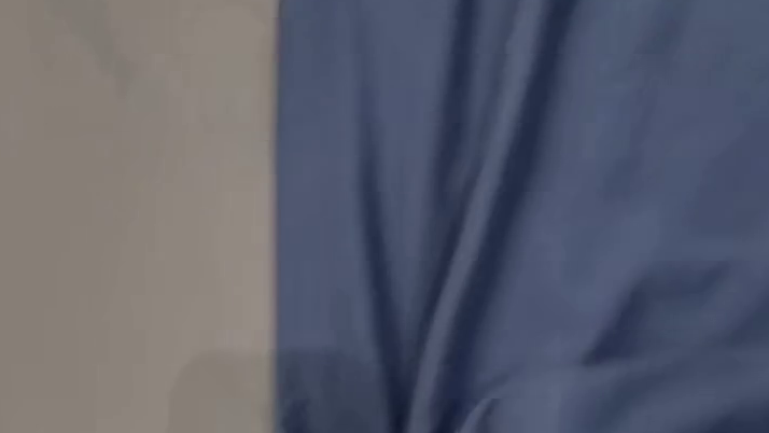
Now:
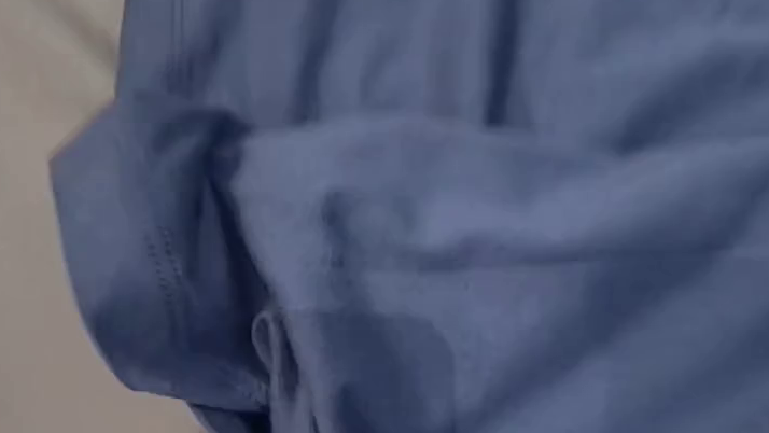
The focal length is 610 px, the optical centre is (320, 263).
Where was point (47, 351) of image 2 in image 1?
[226, 187]
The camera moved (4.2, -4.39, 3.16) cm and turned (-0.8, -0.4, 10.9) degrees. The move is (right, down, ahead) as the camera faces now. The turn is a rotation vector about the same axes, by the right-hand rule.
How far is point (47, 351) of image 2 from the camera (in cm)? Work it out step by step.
In image 1: (226, 187)
Lens distortion: too large to triangulate
Estimated depth ≈ 15.3 cm
